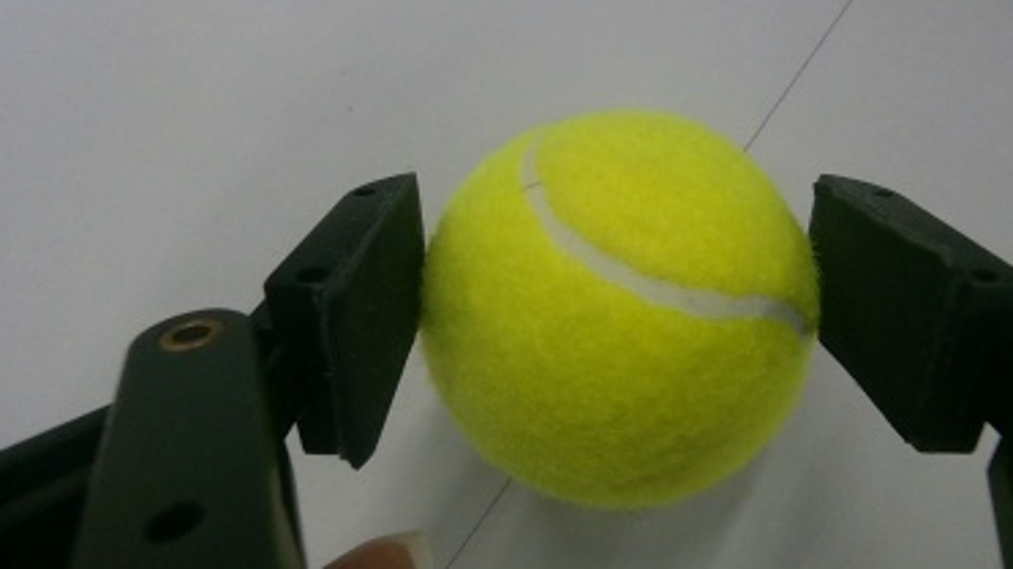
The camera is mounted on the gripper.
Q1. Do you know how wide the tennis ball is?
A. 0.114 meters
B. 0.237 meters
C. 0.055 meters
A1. C

